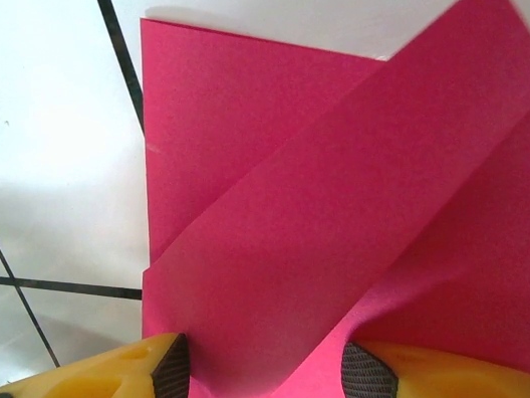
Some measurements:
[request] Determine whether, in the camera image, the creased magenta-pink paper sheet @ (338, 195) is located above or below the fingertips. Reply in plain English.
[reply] The creased magenta-pink paper sheet @ (338, 195) appears above the fingertips in the camera image.
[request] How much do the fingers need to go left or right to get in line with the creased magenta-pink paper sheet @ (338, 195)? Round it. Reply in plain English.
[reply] Just about 1 cm right.
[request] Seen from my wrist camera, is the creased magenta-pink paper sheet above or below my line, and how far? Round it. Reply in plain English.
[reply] Nudge it 4 cm up.
